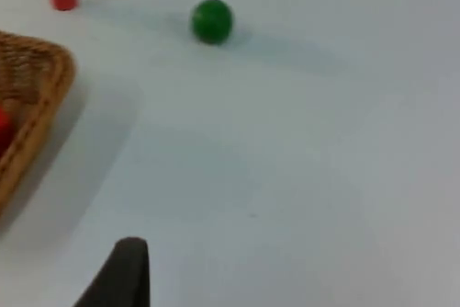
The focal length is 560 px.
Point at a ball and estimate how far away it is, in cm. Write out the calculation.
Pixel: (211, 15)
Edge pixels: (191, 22), (232, 22)
Apparent span = 232 - 191 = 41 px
Physical span ≈ 4.2 cm
Distance = focal length × physical span / apparent span = 560 × 4.2 / 41 = 57.4 cm
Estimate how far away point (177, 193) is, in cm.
46.2
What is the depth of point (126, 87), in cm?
54.4
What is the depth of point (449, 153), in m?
0.49
